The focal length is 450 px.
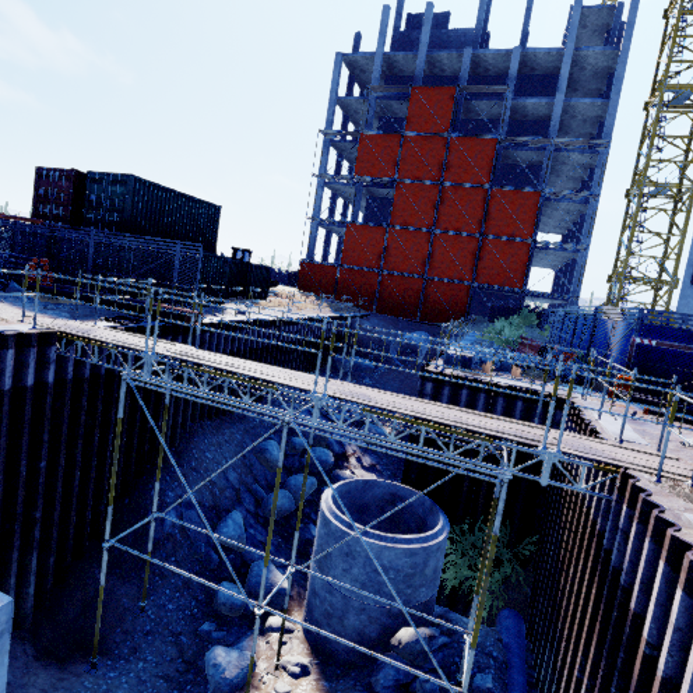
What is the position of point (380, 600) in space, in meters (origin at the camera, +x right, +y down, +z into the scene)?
(0.73, 5.44, 9.91)

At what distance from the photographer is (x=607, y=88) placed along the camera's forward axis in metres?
38.2

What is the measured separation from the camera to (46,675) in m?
10.5

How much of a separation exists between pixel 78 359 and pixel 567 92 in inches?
1922

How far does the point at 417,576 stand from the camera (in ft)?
35.4

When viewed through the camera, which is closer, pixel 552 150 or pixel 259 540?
pixel 259 540

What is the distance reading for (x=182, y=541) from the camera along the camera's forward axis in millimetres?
13886

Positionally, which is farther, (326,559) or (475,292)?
(475,292)

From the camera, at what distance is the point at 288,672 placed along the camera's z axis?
10.9 m

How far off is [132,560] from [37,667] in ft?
9.78

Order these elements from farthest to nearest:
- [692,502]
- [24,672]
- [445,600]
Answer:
1. [445,600]
2. [24,672]
3. [692,502]

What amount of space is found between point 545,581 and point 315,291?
1334 inches

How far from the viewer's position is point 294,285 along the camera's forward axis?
5026 centimetres

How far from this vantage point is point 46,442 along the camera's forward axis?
1078cm

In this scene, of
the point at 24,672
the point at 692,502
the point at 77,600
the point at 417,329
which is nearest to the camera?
the point at 692,502

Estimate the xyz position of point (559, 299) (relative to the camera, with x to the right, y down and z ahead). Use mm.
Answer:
(17758, -4029, 37561)

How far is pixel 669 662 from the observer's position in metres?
4.61

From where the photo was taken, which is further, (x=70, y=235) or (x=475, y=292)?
(x=475, y=292)

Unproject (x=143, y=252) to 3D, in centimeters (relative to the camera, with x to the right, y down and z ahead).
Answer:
(-805, -378, 1737)

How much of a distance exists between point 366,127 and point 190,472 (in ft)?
119

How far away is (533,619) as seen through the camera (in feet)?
37.4

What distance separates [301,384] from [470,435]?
3314 mm

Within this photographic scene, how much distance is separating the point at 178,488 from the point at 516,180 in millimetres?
39492
